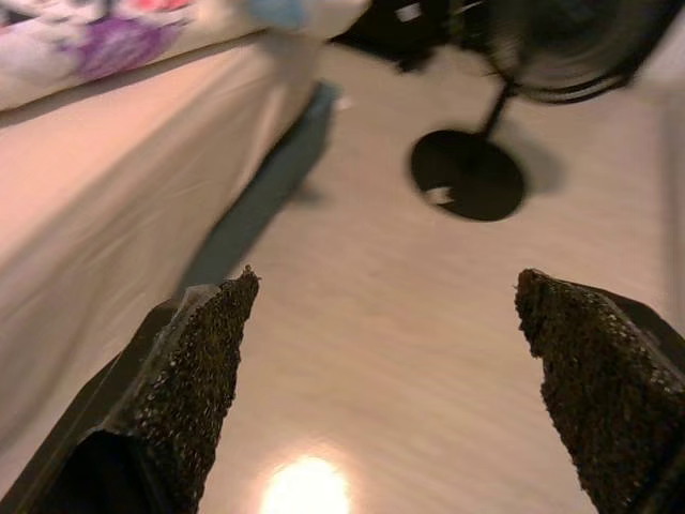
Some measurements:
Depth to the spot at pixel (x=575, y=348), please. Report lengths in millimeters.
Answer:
83 mm
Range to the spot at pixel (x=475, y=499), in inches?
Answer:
29.9 in
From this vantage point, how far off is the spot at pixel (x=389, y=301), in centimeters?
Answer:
89.2 cm
